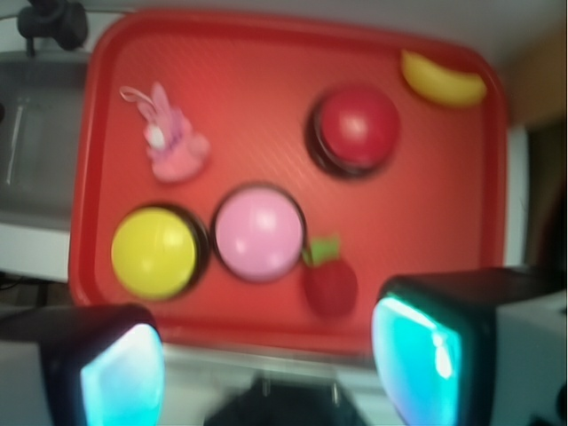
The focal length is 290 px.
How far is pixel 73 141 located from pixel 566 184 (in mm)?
519

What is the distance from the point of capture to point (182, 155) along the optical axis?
24.4 centimetres

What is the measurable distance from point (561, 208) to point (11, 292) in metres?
0.591

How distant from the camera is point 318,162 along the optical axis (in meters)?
0.278

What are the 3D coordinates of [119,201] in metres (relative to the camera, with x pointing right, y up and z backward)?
(-0.140, 0.014, -0.268)

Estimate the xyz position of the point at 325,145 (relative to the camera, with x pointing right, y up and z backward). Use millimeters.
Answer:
(50, 64, -261)

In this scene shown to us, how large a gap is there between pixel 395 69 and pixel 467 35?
0.076 meters

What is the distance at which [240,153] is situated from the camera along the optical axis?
275 millimetres

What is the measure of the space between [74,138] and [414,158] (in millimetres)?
341

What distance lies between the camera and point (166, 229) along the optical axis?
9.41 inches

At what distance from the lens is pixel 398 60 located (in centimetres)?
28.7

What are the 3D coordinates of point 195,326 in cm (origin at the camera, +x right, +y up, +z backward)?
(-6.8, -9.9, -26.4)

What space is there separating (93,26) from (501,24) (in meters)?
0.396

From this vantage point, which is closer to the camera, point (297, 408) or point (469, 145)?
point (297, 408)

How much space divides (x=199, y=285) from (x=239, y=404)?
10.6cm

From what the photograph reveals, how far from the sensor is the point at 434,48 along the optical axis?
0.275 metres

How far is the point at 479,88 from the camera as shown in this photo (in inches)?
11.02

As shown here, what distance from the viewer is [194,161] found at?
0.247 metres

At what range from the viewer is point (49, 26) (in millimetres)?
241
